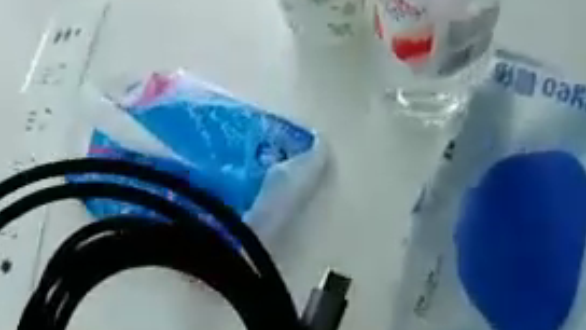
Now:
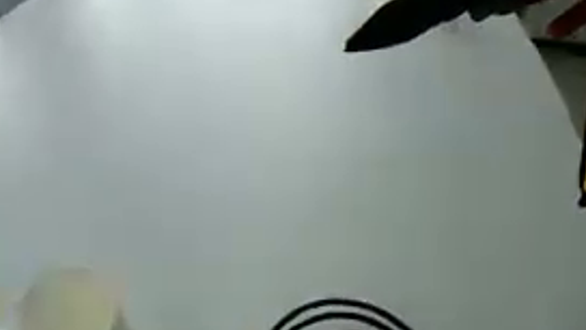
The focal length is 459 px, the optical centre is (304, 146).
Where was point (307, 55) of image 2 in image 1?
out of view
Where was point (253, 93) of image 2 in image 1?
out of view
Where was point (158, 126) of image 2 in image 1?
out of view
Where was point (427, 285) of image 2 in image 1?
out of view
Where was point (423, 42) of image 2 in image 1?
out of view
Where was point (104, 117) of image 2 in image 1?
out of view
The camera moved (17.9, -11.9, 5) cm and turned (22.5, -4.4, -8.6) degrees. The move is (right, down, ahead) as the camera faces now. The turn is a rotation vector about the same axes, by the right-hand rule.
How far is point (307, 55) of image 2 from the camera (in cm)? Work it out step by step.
Same point in image 1: out of view, so can't triangulate
Depth by eye ~ 59.4 cm
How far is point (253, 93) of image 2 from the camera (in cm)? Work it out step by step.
Same point in image 1: out of view, so can't triangulate
Depth by eye ~ 53.5 cm
